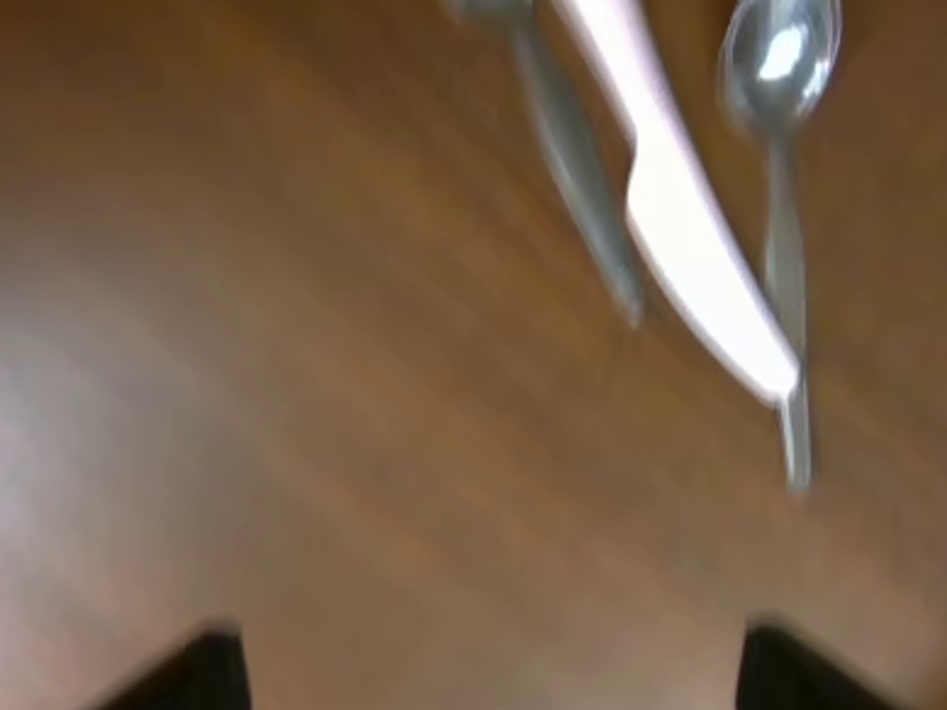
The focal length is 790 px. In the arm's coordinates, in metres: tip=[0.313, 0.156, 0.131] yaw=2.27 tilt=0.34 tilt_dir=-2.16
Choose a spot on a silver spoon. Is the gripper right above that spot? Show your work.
Silver spoon: pixel (785, 27)
Where the gripper would land: (543, 440)
Offset right in the image ≈ 0.059 m
Offset up in the image ≈ 0.110 m
Image right, in the arm's axes = (cos(yaw), sin(yaw)) = (cos(2.27), sin(2.27)) = (-0.644, 0.765)
Image up, in the arm's axes = (-sin(yaw), cos(yaw)) = (-0.765, -0.644)
Move = offset right * image right + offset up * image up = 0.059 * (-0.644, 0.765) + 0.110 * (-0.765, -0.644) = (-0.122, -0.026) m
Target = tip + move = (0.313, 0.156) + (-0.122, -0.026) = (0.191, 0.130) m
Distance to move = sqrt((-0.122)^2 + (-0.026)^2) = 0.125 m
Lined up (within 0.02 m)? 0.125 >= 0.02, so no
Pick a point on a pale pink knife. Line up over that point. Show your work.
Pale pink knife: pixel (677, 222)
Where the gripper would land: (543, 440)
Offset right in the image ≈ 0.036 m
Offset up in the image ≈ 0.063 m
Image right, in the arm's axes = (cos(yaw), sin(yaw)) = (cos(2.27), sin(2.27)) = (-0.644, 0.765)
Image up, in the arm's axes = (-sin(yaw), cos(yaw)) = (-0.765, -0.644)
Move = offset right * image right + offset up * image up = 0.036 * (-0.644, 0.765) + 0.063 * (-0.765, -0.644) = (-0.071, -0.013) m
Target = tip + move = (0.313, 0.156) + (-0.071, -0.013) = (0.242, 0.143) m
Distance to move = sqrt((-0.071)^2 + (-0.013)^2) = 0.072 m
Lined up to begin with (within 0.02 m)? 0.072 >= 0.02, so no
